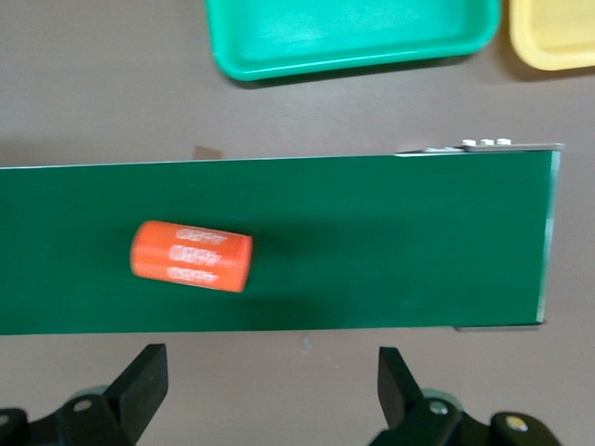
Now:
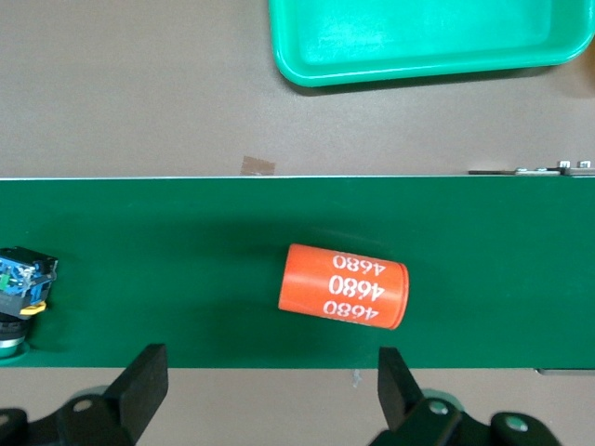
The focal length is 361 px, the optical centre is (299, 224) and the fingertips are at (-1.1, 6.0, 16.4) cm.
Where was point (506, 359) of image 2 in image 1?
[425, 318]
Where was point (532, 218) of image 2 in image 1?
[440, 191]
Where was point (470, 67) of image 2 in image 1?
[389, 58]
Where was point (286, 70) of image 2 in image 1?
[225, 66]
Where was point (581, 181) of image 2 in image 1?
[480, 157]
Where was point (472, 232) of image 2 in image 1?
[388, 205]
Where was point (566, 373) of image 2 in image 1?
[480, 329]
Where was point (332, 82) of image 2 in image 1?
[268, 75]
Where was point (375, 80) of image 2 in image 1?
[307, 72]
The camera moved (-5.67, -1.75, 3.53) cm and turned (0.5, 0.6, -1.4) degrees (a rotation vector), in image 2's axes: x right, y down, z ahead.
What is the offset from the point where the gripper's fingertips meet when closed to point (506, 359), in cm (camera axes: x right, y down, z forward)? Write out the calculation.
Match in image 1: (425, 318)
Lens distortion: small
With the camera's turn undone = (425, 318) rotated by (-0.5, -0.6, 1.4) degrees = (419, 324)
Shift in x = 419 − 506 = -87 px
Pixels from centre = 419 − 299 = 120 px
Depth = (focal length × move right − pixels from centre × move ahead) / shift = (361 × (-5.67) − 120 × 3.53) / (-87) = (-2046.87 − 423.6) / (-87) = -2470.47 / (-87) = 28.4 cm
Right of the camera = (x − centre x) × depth / focal length = (506 − 299) × 28.4 / 361 = 16.3 cm
Down from the camera = (y − centre y) × depth / focal length = (359 − 224) × 28.4 / 361 = 10.6 cm
Offset = (right, down, depth) − fingertips = (16.3, 10.6, 28.4) − (-1.1, 6.0, 16.4) = (17.4, 4.6, 12.0) cm
Between the fingers? no
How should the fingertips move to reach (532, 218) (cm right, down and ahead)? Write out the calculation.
Match in image 1: (440, 191)
Lens distortion: small
With the camera's turn undone = (440, 191) rotated by (-0.5, -0.6, 1.4) degrees = (436, 198)
Shift in x = 436 − 532 = -96 px
Pixels from centre = 436 − 299 = 137 px
Depth = (focal length × move right − pixels from centre × move ahead) / shift = (361 × (-5.67) − 137 × 3.53) / (-96) = (-2046.87 − 483.61) / (-96) = -2530.48 / (-96) = 26.4 cm
Right of the camera ≈ 17.2 cm
Down from the camera ≈ -0.4 cm
Offset = (right, down, depth) − fingertips = (17.2, -0.4, 26.4) − (-1.1, 6.0, 16.4) = (18.3, -6.4, 10.0) cm
Between the fingers? no
